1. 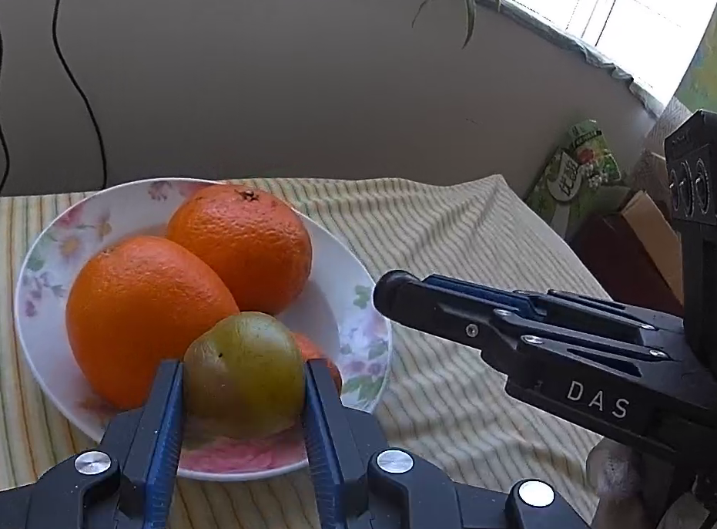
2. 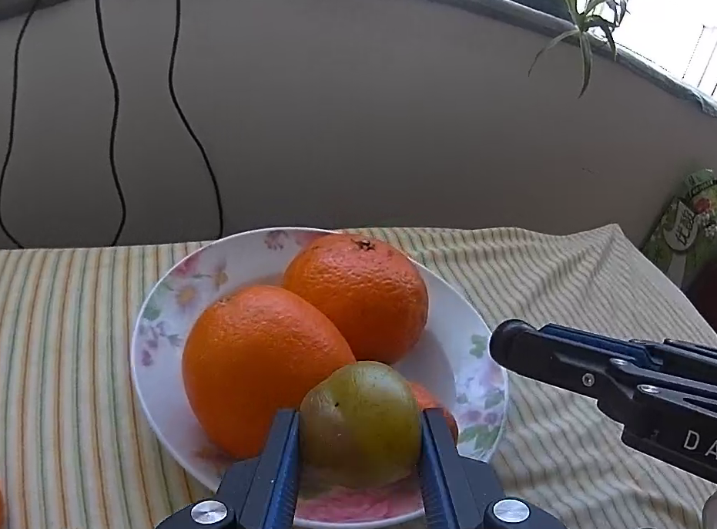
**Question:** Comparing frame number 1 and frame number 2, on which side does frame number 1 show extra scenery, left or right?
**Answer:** right

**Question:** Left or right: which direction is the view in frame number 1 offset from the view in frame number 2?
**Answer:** right

